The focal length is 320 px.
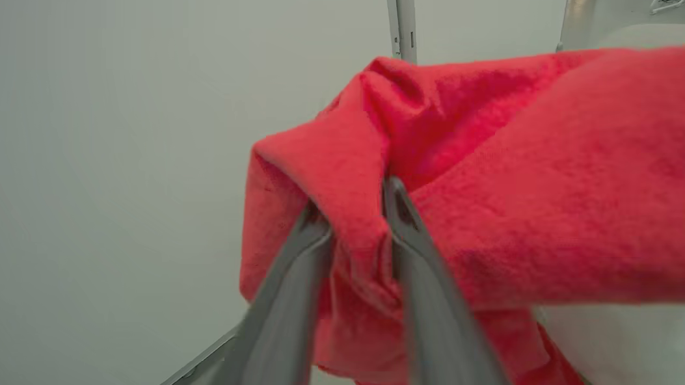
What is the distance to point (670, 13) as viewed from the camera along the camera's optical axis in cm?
216.1

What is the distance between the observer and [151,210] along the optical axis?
0.475 meters

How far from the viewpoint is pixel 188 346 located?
23.99 inches

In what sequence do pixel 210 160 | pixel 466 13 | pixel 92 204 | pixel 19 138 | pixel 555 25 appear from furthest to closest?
pixel 555 25 → pixel 466 13 → pixel 210 160 → pixel 92 204 → pixel 19 138

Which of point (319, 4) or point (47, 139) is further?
point (319, 4)

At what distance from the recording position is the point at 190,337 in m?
0.605

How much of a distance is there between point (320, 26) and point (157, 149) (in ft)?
1.103

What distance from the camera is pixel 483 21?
0.844 meters

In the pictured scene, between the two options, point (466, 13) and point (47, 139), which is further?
point (466, 13)

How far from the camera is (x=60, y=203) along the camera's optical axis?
1.303ft

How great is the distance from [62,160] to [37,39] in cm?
14.1

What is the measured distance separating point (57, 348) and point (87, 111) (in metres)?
0.349

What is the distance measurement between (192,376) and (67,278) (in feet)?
1.217

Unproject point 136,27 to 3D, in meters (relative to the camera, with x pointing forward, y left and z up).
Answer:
(0.371, 0.252, 0.202)

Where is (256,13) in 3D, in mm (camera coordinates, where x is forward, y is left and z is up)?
(461, 130, 272)

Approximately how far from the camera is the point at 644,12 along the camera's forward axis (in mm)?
2269

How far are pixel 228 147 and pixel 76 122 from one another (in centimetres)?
19.8

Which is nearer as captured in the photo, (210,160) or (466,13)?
(210,160)

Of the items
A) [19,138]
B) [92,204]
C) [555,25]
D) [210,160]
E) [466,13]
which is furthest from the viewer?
[555,25]

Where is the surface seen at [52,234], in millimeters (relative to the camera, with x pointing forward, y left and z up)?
(404, 372, -55)

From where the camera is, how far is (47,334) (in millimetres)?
444

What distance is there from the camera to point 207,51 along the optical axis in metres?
0.437

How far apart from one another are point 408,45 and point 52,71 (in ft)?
2.100
